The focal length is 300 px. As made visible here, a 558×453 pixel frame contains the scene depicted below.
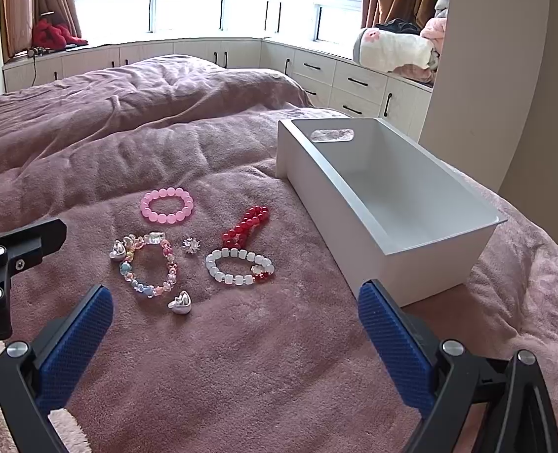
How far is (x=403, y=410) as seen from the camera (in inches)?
8.27

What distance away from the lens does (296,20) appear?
2.379m

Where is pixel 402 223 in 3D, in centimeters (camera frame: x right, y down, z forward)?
(18.2, -0.1, 42.2)

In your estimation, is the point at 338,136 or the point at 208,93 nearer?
the point at 338,136

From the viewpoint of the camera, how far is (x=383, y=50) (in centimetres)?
130.3

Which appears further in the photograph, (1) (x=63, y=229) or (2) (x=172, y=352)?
(2) (x=172, y=352)

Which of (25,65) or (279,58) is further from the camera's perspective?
(279,58)

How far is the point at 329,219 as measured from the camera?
1.136ft

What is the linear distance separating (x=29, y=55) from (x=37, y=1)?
0.461 meters

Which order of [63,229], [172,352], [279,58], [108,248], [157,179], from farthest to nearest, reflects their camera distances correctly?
[279,58]
[157,179]
[108,248]
[172,352]
[63,229]

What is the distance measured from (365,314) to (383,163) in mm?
411

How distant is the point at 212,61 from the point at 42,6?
1.293m

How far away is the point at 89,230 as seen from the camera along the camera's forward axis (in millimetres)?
315

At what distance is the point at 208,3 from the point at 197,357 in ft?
9.119

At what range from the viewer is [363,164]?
1.697 ft

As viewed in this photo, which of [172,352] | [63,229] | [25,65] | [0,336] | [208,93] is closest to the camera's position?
[0,336]

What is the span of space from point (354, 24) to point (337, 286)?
2392mm

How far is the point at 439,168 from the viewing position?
353mm

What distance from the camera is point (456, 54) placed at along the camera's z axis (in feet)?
2.669

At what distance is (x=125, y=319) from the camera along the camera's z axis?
252mm

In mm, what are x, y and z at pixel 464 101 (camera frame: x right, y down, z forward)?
(684, -417, 871)

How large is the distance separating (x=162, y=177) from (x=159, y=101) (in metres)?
0.250

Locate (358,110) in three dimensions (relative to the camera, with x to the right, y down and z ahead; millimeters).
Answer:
(471, -651, 1613)
